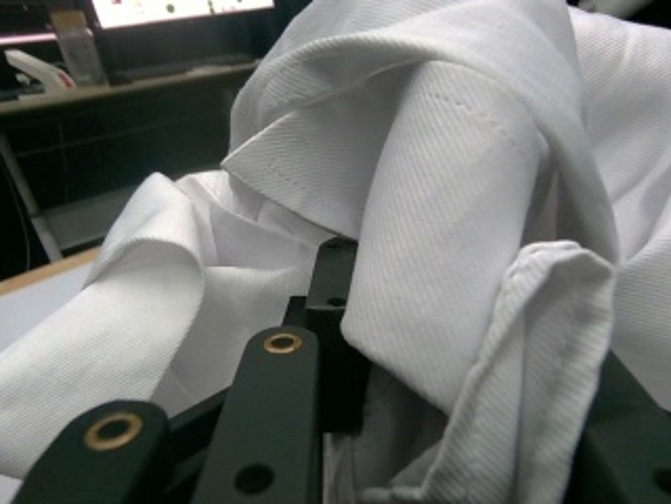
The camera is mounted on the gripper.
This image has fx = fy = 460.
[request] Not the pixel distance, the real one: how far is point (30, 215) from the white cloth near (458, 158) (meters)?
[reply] About 1.680 meters, straight-line.
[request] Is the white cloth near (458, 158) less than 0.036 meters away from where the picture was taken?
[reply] No
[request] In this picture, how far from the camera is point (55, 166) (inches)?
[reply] It's 57.8 inches away.
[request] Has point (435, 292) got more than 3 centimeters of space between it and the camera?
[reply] Yes
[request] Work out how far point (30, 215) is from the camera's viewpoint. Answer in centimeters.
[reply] 144.7 centimeters or so.
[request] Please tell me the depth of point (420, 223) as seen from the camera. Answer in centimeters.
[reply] Estimated at 7.5 centimeters.
